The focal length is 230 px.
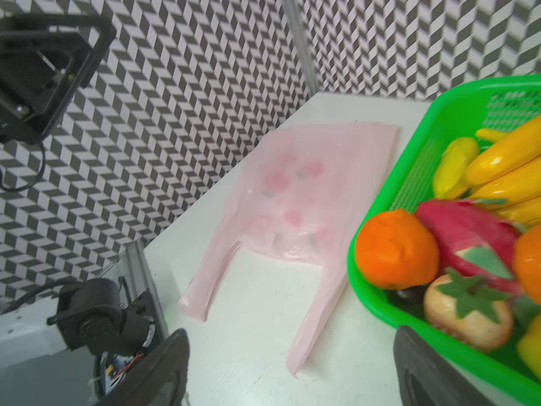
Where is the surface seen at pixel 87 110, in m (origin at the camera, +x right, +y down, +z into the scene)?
(-0.399, -0.187, 0.528)

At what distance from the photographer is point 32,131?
19.6 cm

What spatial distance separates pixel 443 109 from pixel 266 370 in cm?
45.0

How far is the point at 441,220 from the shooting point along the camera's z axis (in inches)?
8.89

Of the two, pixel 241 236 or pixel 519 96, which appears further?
pixel 241 236

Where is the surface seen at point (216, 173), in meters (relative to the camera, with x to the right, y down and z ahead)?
(-0.168, -0.086, 0.746)

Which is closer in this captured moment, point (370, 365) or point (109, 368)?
point (370, 365)

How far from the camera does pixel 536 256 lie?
5.79 inches

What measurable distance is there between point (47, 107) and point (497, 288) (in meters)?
0.401

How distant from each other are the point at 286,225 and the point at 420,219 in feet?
0.808

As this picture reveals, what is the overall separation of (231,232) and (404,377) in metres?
0.453

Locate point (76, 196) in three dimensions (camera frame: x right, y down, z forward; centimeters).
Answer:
(-46.0, -1.4, 57.0)

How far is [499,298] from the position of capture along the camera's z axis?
0.549ft

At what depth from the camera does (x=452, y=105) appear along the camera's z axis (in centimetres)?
35.0

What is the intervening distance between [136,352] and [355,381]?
0.361 metres

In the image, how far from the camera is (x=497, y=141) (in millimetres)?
301

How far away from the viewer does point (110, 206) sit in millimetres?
614

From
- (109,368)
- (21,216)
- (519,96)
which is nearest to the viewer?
(519,96)

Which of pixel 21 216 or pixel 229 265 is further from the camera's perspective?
pixel 21 216

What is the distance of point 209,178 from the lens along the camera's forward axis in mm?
736

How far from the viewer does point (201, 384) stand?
0.336 metres

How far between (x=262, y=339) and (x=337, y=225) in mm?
210

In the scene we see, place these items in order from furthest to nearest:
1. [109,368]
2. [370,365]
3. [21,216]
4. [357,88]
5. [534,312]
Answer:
1. [357,88]
2. [21,216]
3. [109,368]
4. [370,365]
5. [534,312]
